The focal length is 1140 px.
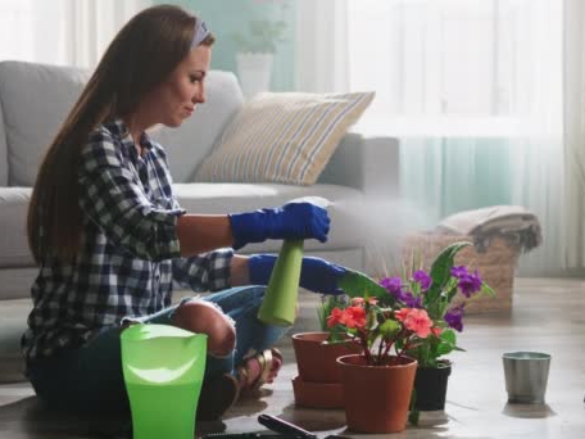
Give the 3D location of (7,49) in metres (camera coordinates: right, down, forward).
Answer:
(-1.17, -0.70, 4.70)

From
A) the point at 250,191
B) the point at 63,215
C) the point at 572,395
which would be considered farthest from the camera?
the point at 250,191

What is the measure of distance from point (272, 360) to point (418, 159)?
8.87ft

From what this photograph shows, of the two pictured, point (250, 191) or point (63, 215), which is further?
point (250, 191)

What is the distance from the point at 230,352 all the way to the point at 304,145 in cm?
152

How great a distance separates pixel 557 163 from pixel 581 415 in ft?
9.59

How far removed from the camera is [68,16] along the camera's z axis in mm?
4677

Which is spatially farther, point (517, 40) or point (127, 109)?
point (517, 40)

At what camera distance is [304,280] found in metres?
2.22

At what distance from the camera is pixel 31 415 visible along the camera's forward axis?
216 cm

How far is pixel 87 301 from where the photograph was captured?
2.06 meters

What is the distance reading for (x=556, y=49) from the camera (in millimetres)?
4946

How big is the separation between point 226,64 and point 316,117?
1453 millimetres

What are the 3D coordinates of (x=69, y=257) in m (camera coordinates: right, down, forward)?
(-0.39, 0.07, 2.00)

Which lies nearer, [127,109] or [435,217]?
[127,109]

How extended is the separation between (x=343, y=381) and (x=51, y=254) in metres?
0.56

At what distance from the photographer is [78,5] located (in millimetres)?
4681

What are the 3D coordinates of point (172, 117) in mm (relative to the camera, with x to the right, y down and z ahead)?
(-213, -182, 2037)

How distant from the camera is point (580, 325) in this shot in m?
3.40

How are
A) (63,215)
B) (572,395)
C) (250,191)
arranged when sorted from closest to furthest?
(63,215), (572,395), (250,191)

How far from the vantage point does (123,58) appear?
1996 millimetres

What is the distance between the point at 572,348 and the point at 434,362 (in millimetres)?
956

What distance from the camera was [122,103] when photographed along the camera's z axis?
6.65 feet
